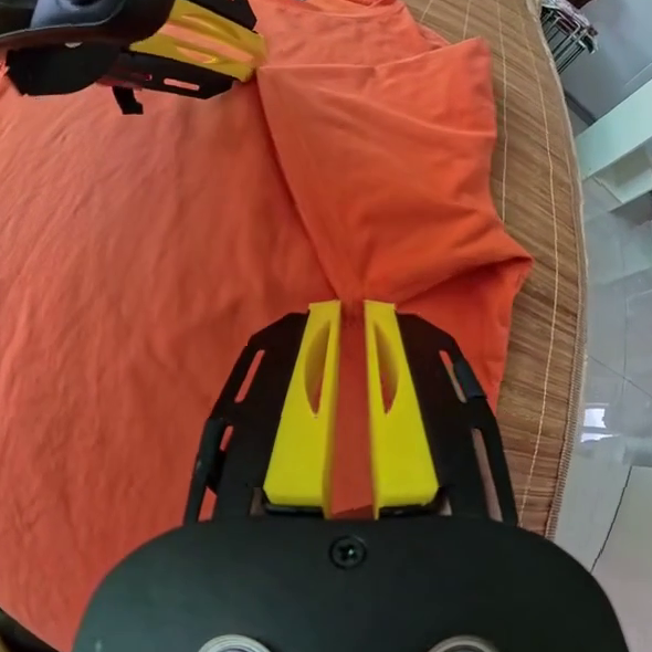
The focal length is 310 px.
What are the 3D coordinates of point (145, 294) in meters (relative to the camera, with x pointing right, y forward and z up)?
(-0.108, 0.168, 0.018)

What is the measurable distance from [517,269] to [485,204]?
0.057 m

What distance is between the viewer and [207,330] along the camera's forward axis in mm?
171

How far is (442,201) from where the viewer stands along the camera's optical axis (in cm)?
20.6

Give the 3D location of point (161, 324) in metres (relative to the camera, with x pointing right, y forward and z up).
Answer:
(-0.095, 0.166, 0.001)

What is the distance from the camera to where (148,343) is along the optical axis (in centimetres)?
16.2

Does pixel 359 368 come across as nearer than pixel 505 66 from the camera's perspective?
Yes

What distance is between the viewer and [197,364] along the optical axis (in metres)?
0.166

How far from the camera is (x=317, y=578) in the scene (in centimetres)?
4.2

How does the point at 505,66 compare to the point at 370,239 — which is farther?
the point at 505,66

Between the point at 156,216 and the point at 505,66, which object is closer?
the point at 156,216

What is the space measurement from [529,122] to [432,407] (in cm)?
42.1

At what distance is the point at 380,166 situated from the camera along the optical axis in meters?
0.211

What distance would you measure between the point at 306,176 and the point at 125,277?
13.5cm

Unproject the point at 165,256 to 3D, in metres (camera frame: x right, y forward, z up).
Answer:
(-0.100, 0.175, 0.042)

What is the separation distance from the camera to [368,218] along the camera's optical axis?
7.84 inches

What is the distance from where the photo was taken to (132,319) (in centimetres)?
16.3

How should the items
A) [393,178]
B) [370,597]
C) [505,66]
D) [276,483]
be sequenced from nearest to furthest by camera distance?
[370,597]
[276,483]
[393,178]
[505,66]

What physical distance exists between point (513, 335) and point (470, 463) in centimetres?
19.1

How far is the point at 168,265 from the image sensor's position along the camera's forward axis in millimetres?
175

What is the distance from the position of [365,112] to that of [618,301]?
183.8cm

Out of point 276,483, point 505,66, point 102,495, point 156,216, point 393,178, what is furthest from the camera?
point 505,66

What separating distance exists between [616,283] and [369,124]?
1860 mm
